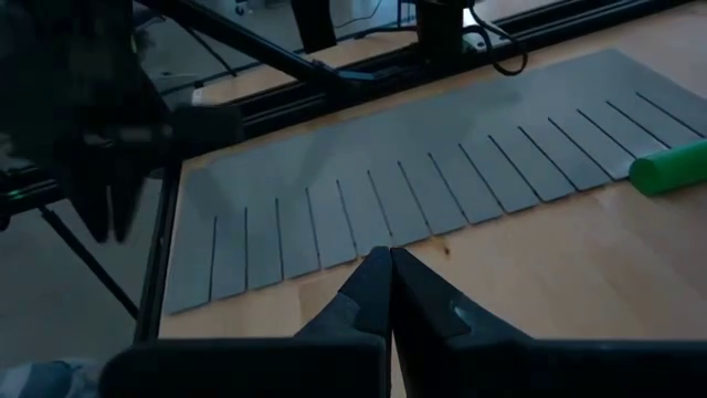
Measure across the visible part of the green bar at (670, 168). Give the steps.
True size ≈ 3.2 cm
Endpoints: (665, 150), (676, 189)
Size in pixels = √((676 - 665)² + (189 - 150)²) = 41 px
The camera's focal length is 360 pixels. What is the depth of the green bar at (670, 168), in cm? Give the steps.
Distance = focal length × true size / size in pixels = 360 × 3.2 / 41 = 28.1 cm
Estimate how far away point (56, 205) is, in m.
0.455
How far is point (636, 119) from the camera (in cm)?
35.0
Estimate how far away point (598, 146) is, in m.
0.336
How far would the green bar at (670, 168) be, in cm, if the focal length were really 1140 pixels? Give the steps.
Distance = focal length × true size / size in pixels = 1140 × 3.2 / 41 = 89.0 cm
